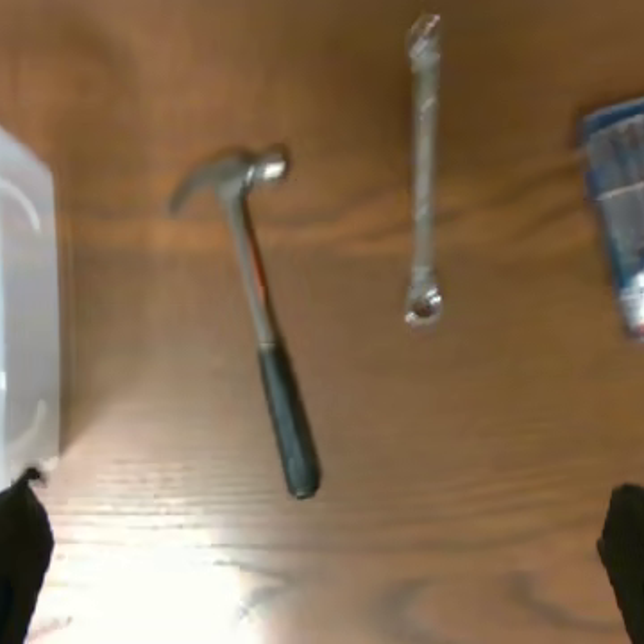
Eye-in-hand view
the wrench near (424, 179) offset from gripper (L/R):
right by 56 mm
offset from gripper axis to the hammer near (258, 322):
left by 35 mm and down by 62 mm
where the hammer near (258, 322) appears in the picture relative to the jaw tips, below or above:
above
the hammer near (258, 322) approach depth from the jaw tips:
214 mm
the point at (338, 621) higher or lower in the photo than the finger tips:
lower
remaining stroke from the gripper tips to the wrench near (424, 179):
254 mm
